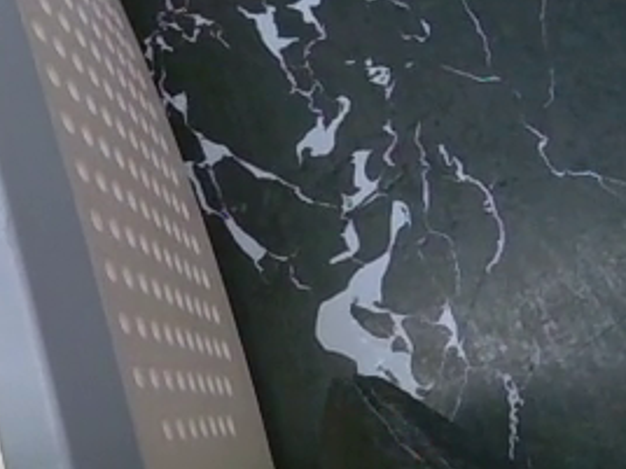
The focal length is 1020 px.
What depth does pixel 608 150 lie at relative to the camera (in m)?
0.309

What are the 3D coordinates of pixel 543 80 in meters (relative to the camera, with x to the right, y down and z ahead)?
(0.065, -0.045, 0.314)

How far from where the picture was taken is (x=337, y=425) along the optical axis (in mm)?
140

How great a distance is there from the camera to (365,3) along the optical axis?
12.84 inches

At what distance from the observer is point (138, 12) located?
0.338 metres

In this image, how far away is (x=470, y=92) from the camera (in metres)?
0.317

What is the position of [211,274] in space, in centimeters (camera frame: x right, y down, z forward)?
(-3.0, 1.1, 29.1)

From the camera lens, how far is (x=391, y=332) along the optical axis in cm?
30.9

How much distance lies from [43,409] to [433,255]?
0.664 feet

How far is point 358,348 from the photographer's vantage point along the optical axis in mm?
310

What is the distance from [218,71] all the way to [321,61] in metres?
0.033

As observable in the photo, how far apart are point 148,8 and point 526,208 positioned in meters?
0.137

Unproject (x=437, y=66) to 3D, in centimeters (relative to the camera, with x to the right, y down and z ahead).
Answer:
(3.6, -5.1, 32.0)

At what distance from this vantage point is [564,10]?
1.039 ft

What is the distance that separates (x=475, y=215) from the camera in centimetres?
31.1
